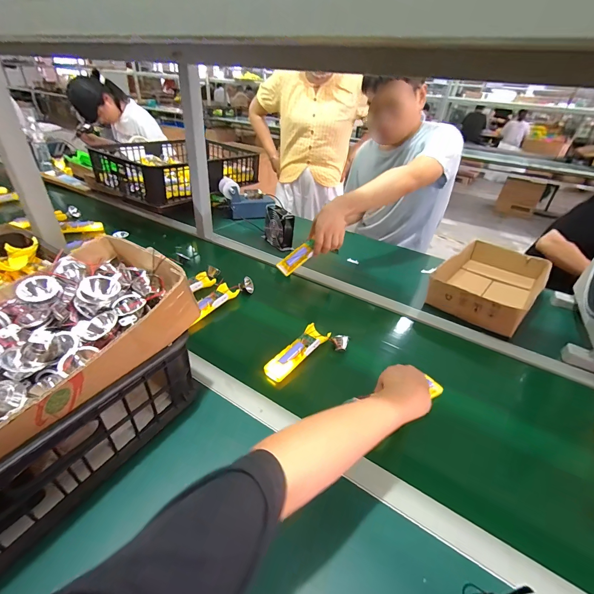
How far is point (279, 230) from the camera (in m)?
1.013
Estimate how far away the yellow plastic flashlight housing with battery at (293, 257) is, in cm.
83.6
